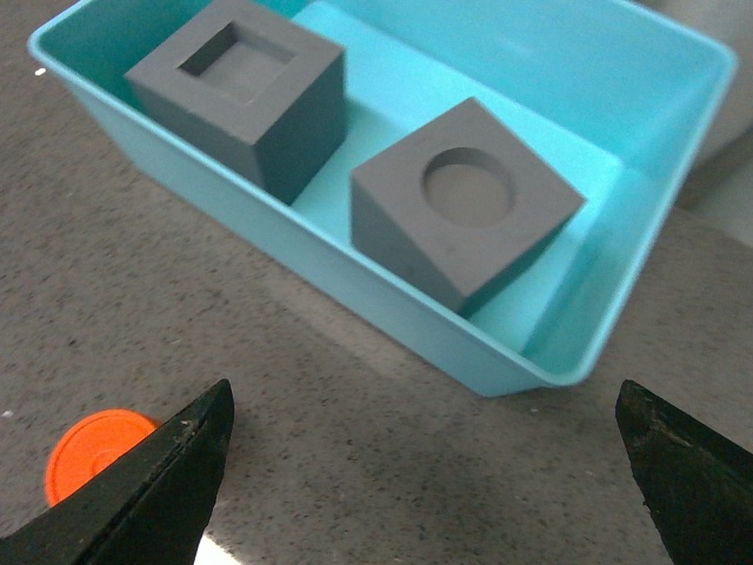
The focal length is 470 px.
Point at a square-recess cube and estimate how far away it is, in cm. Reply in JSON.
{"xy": [244, 82], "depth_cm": 27.9}
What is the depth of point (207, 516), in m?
0.09
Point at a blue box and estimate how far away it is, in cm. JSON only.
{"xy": [610, 88], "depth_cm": 31.8}
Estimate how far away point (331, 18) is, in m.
0.40
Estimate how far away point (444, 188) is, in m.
0.25
